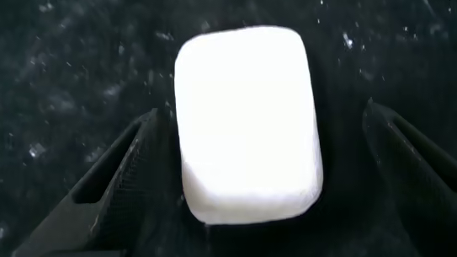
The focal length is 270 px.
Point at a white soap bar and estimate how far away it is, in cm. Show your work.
Pixel: (250, 150)
Endpoints: (234, 30), (258, 222)
Size in pixels = √((258 − 234)² + (222 − 30)²) = 193 px
Physical size ≈ 8.6 cm
Distance from the camera = focal length × physical size ÷ size in pixels = 270 × 8.6 ÷ 193 = 12.0 cm
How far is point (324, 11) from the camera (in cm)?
14.7
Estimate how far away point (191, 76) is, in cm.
12.3
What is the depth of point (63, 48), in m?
0.144
